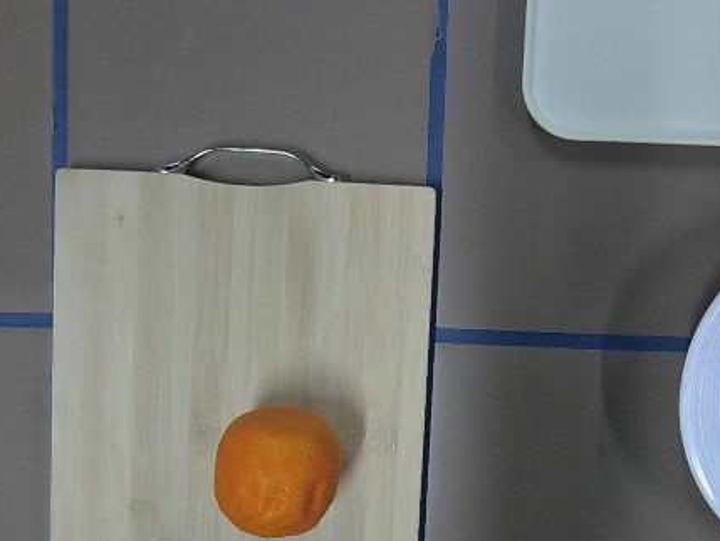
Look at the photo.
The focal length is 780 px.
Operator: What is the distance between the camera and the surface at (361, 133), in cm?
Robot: 49.8
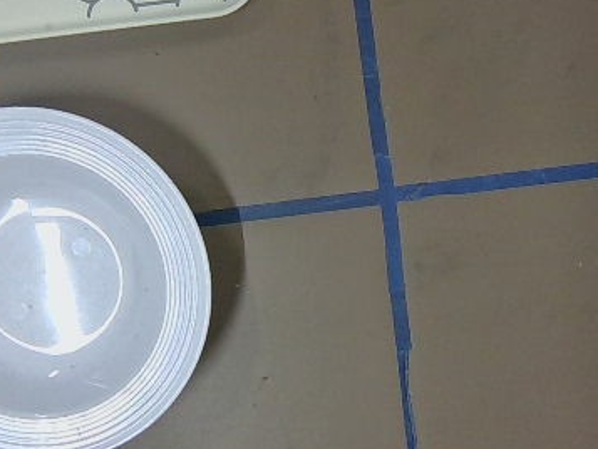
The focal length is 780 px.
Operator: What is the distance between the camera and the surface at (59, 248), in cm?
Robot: 51.1
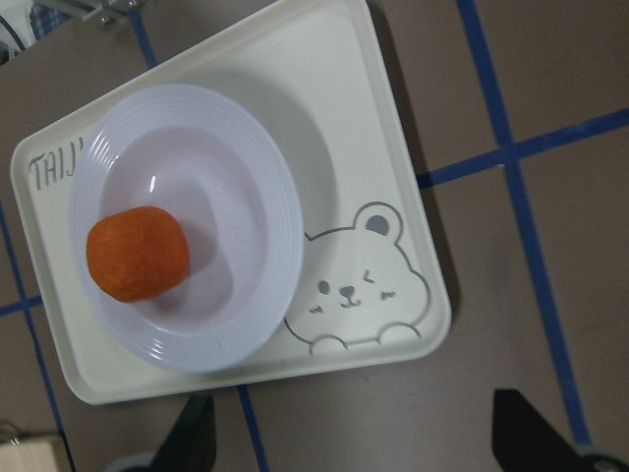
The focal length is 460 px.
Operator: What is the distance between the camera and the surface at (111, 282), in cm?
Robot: 33.4
